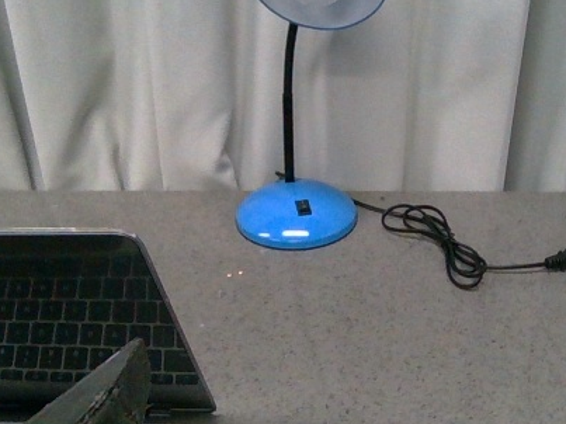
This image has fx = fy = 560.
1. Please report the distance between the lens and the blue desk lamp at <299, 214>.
It's 62.0 cm away.
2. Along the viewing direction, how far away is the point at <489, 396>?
Approximately 40.8 cm.
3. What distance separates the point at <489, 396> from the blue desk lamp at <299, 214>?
Estimated: 28.7 cm.
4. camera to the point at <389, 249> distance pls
59.7 cm from the camera.
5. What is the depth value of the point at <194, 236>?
64.1 cm or so.
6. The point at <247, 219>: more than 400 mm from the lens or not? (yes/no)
Yes.
